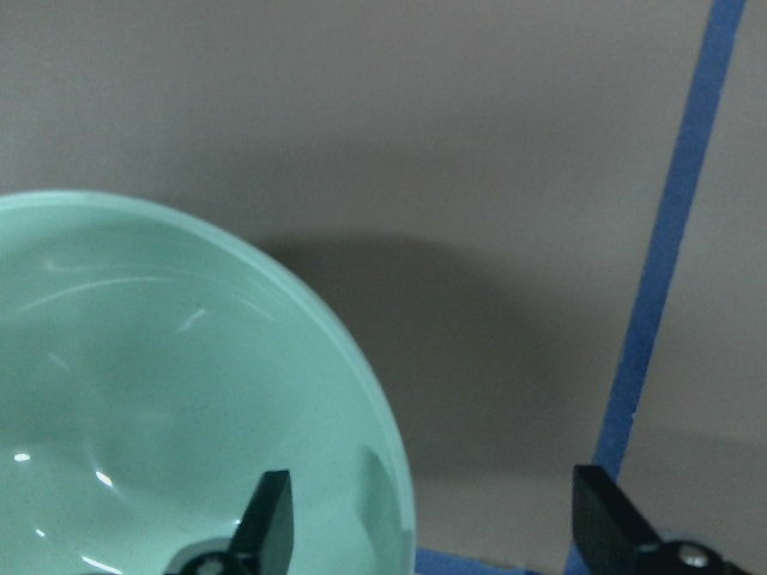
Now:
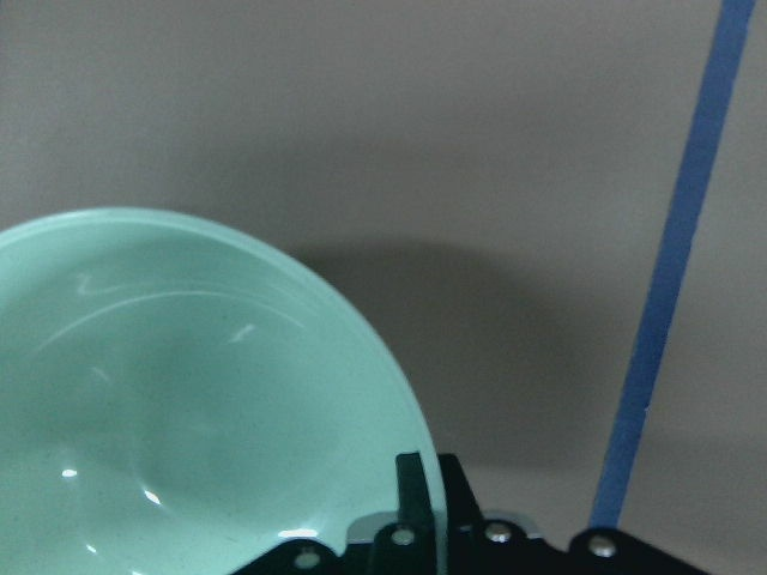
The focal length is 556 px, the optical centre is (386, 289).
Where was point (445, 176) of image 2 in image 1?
[434, 180]
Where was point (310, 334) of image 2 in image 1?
[297, 336]
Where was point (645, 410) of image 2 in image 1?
[632, 416]
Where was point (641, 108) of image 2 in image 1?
[630, 115]
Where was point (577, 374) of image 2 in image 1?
[564, 379]
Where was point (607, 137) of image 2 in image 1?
[595, 143]
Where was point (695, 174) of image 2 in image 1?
[683, 181]
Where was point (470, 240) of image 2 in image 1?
[459, 243]
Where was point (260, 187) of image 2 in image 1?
[249, 188]
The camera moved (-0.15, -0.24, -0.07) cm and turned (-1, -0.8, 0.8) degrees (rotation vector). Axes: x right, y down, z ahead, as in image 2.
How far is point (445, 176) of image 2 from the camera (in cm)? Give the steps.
In image 1: (434, 180)
Lens distortion: small
Without the rotation = (434, 180) rotated by (1, 0.8, -0.8) degrees = (440, 169)
Shift in y = 169 - 176 = -7 px, too small to triangulate
Depth by eye: about 18.1 cm
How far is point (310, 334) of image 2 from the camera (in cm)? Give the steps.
In image 1: (297, 336)
Lens distortion: small
Without the rotation = (297, 336) rotated by (1, 0.8, -0.8) degrees = (306, 327)
Shift in y = 327 - 334 = -7 px, too small to triangulate
Depth by eye: about 18.0 cm
